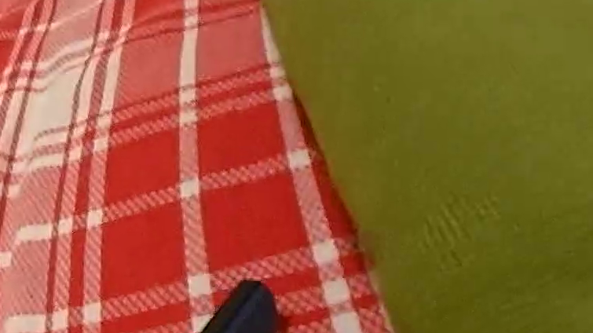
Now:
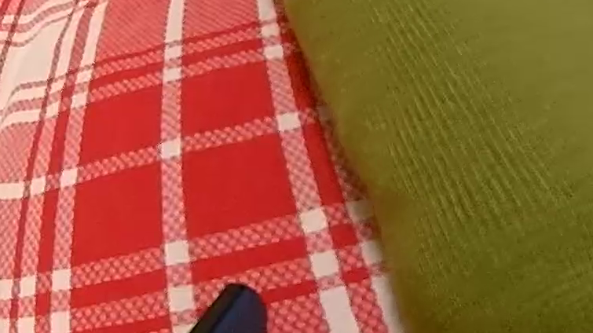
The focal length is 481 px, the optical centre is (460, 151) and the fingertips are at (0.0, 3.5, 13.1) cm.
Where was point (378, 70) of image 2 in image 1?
[379, 112]
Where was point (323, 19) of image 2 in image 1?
[321, 61]
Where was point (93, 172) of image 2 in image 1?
[117, 212]
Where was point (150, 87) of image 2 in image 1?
[167, 130]
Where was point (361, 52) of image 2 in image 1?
[363, 95]
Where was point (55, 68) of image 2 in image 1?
[75, 114]
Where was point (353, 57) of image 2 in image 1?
[355, 100]
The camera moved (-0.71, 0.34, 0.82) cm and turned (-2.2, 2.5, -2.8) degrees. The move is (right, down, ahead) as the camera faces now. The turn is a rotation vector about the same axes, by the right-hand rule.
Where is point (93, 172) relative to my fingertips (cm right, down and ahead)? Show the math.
Same point in image 1: (117, 212)
Lens distortion: too large to triangulate
Depth by eye ≈ 12.0 cm
Right of the camera ≈ -11.7 cm
Down from the camera ≈ 0.7 cm
Offset = (right, down, depth) - fingertips = (-11.7, 0.7, 12.0) - (0.0, 3.5, 13.1) = (-11.7, -2.8, -1.1) cm
Between the fingers? no
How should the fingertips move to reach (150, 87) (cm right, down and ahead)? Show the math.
Same point in image 1: (167, 130)
Lens distortion: too large to triangulate
Depth by eye ≈ 14.5 cm
Right of the camera ≈ -11.1 cm
Down from the camera ≈ -2.3 cm
Offset = (right, down, depth) - fingertips = (-11.1, -2.3, 14.5) - (0.0, 3.5, 13.1) = (-11.1, -5.8, 1.4) cm
Between the fingers? no
